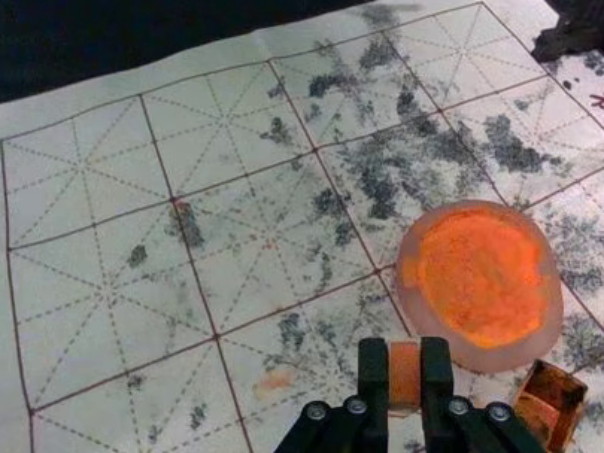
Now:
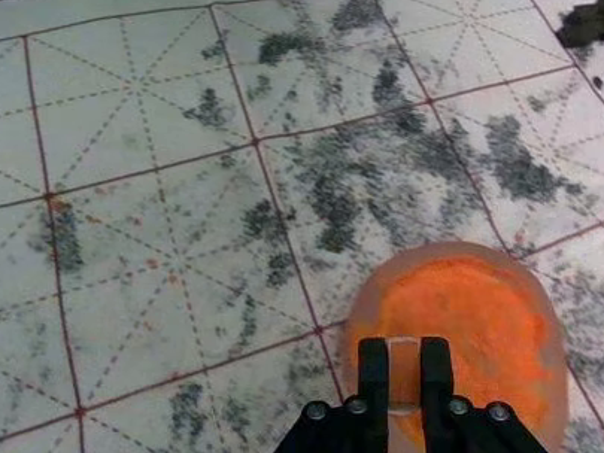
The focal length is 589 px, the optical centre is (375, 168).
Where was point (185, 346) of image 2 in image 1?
[283, 289]
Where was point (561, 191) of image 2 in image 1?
[546, 163]
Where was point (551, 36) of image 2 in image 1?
[527, 55]
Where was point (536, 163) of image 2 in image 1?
[525, 146]
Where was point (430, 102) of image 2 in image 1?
[440, 111]
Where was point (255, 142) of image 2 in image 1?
[315, 150]
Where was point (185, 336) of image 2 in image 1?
[282, 283]
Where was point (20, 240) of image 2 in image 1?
[158, 229]
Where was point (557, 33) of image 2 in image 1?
[531, 53]
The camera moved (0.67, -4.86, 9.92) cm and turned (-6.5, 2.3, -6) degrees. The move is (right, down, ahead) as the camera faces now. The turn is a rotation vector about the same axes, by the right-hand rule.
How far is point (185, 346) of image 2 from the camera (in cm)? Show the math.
In image 1: (283, 289)
Lens distortion: small
With the camera's turn undone = (283, 289) rotated by (6.5, -2.3, 6) degrees = (252, 210)
Disparity in y = 210 - 346 = -136 px
Pixels from centre = 210 - 168 = 42 px
Depth = (focal length × move down - pixels from centre × move ahead) / disparity = (589 × (-4.86) - 42 × 9.92) / (-136) = (-2862.54 - 416.64) / (-136) = -3279.18 / (-136) = 24.1 cm
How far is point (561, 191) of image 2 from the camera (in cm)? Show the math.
In image 1: (546, 163)
Lens distortion: small
With the camera's turn undone = (546, 163) rotated by (6.5, -2.3, 6) degrees = (525, 113)
Disparity in y = 113 - 191 = -78 px
Pixels from centre = 113 - 168 = -55 px
Depth = (focal length × move down - pixels from centre × move ahead) / disparity = (589 × (-4.86) - (-55) × 9.92) / (-78) = (-2862.54 - (-545.6)) / (-78) = -2316.94 / (-78) = 29.7 cm
